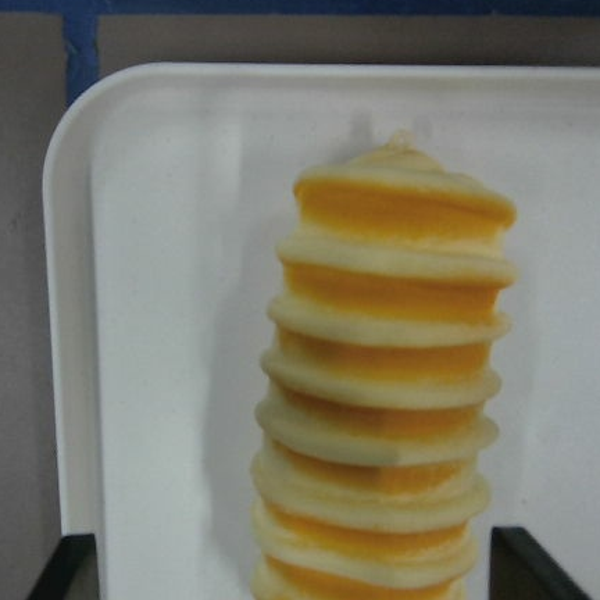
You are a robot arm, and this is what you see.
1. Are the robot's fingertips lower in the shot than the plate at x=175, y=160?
Yes
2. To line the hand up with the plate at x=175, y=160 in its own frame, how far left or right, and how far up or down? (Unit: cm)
Left by 3.1 cm / up by 9.8 cm
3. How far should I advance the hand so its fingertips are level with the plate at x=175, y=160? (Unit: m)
0.039 m
